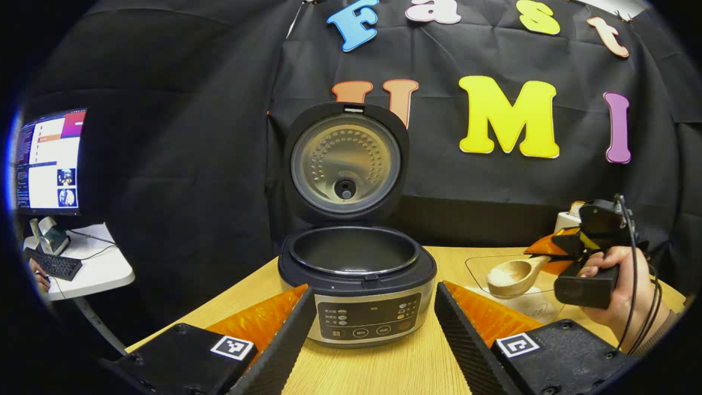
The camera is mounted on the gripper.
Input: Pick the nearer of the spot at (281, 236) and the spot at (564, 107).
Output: spot at (564, 107)
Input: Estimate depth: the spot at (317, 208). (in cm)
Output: 43.0
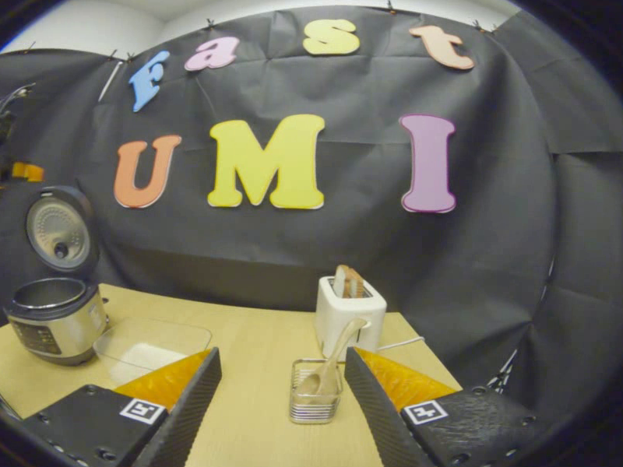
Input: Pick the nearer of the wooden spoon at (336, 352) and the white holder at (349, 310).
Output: wooden spoon
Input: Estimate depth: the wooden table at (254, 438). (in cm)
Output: 24.6
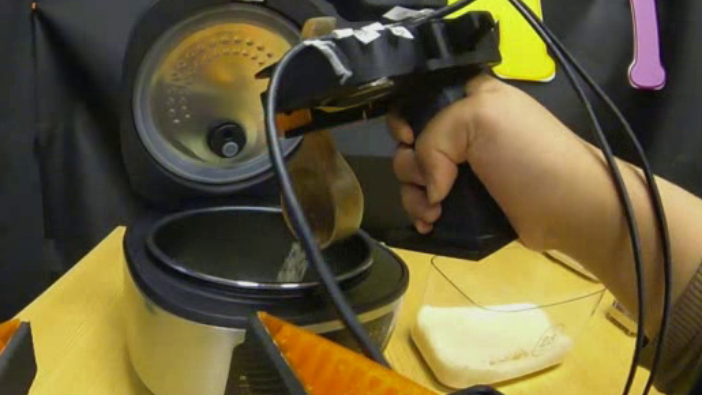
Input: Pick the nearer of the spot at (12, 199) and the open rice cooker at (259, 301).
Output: open rice cooker at (259, 301)
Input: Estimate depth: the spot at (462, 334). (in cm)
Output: 46.6
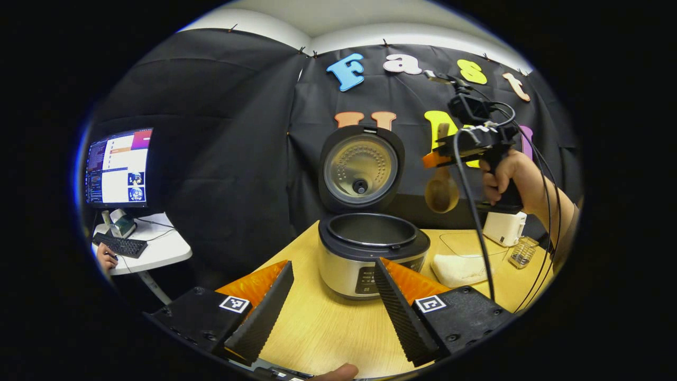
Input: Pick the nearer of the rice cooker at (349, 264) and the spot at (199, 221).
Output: rice cooker at (349, 264)
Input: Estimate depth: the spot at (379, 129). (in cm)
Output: 35.0
